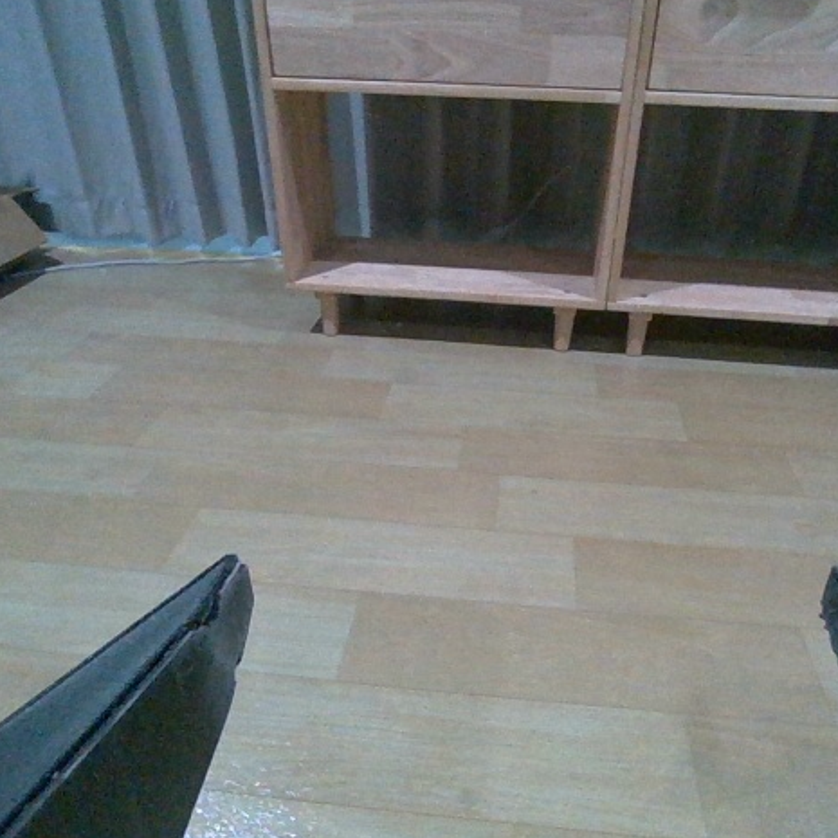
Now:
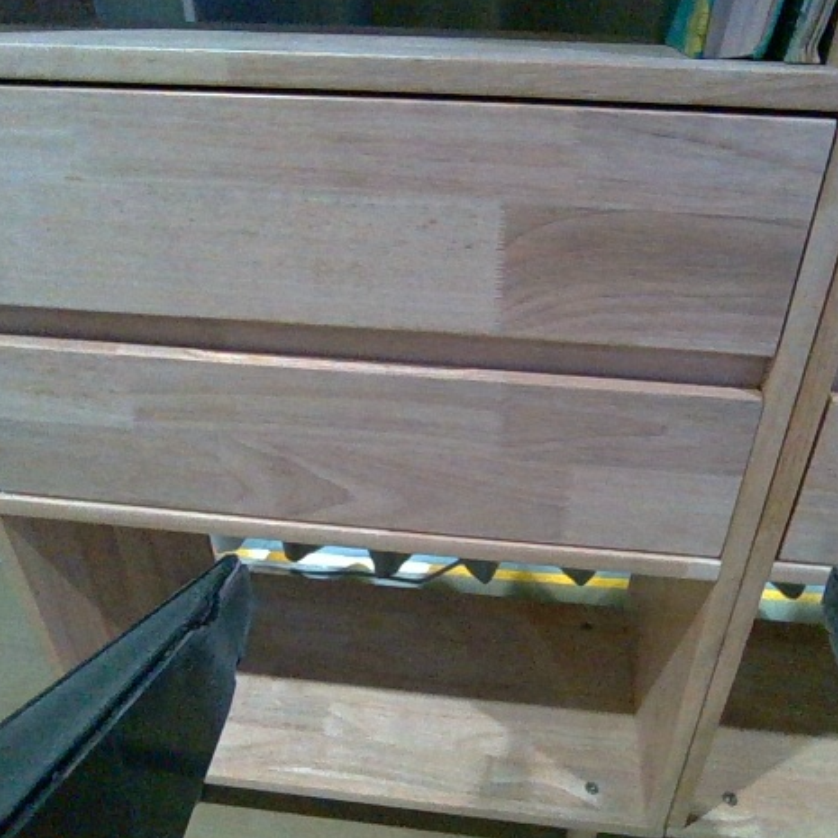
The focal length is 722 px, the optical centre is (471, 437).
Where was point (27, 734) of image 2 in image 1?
on the gripper
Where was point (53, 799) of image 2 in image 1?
on the gripper
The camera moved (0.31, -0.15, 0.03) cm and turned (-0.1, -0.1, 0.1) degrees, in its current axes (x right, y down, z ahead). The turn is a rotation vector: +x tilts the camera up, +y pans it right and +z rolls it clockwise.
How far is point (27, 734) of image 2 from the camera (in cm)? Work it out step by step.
In image 1: it moves with the camera, so can't triangulate
Depth by eye ≈ 6.6 cm
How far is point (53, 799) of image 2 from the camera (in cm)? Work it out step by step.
In image 1: it moves with the camera, so can't triangulate
Depth by eye ≈ 6.1 cm
